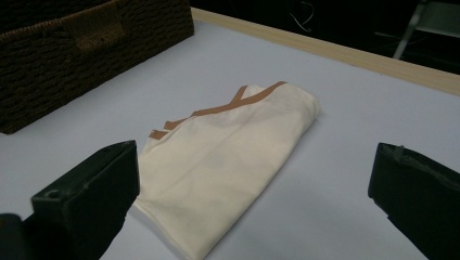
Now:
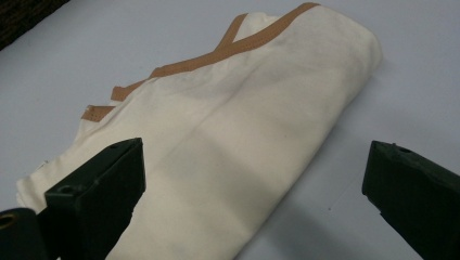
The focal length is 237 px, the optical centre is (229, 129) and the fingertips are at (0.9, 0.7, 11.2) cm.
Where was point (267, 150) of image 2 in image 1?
[264, 152]
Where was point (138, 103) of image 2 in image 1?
[184, 129]
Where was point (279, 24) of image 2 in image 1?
[266, 91]
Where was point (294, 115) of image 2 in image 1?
[277, 134]
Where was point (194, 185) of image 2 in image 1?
[223, 171]
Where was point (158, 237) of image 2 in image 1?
[204, 198]
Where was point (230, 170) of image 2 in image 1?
[243, 163]
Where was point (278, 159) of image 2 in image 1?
[270, 156]
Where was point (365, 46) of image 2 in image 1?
[310, 102]
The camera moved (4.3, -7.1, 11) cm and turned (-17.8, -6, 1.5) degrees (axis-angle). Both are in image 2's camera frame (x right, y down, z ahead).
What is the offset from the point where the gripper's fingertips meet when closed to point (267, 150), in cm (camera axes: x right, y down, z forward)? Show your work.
Same point in image 1: (264, 152)
Lens distortion: small
With the camera's turn undone = (264, 152) rotated by (17.8, 6, -1.5) degrees = (291, 76)
Disparity in y = 76 - 150 = -74 px
Pixels from centre = 76 - 129 = -53 px
Depth = (focal length * move down - pixels from centre * move ahead) / disparity = (237 * (-7.1) - (-53) * 11) / (-74) = (-1682.7 - (-583)) / (-74) = -1099.7 / (-74) = 14.9 cm
Right of the camera = (x - centre x) * depth / focal length = (267 - 229) * 14.9 / 237 = 2.4 cm
Down from the camera = (y - centre y) * depth / focal length = (150 - 129) * 14.9 / 237 = 1.3 cm
From the fingertips = (right, down, depth) - fingertips = (2.4, 1.3, 14.9) - (0.9, 0.7, 11.2) = (1.5, 0.6, 3.7) cm
Would closing now pinch that exact spot? no
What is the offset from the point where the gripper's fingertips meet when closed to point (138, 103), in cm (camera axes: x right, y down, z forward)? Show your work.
Same point in image 1: (184, 129)
Lens distortion: small
With the camera's turn undone = (184, 129) rotated by (17.8, 6, -1.5) degrees = (207, 54)
Disparity in x = 207 - 138 = 69 px
Pixels from centre = 207 - 229 = -22 px
Depth = (focal length * move right - pixels from centre * move ahead) / disparity = (237 * 4.3 - (-22) * 11) / 69 = (1019.1 - (-242)) / 69 = 1261.1 / 69 = 18.3 cm
Right of the camera = (x - centre x) * depth / focal length = (138 - 229) * 18.3 / 237 = -7.0 cm
Down from the camera = (y - centre y) * depth / focal length = (103 - 129) * 18.3 / 237 = -2.0 cm
From the fingertips = (right, down, depth) - fingertips = (-7.0, -2.0, 18.3) - (0.9, 0.7, 11.2) = (-7.9, -2.7, 7.1) cm
Would closing now pinch that exact spot? no
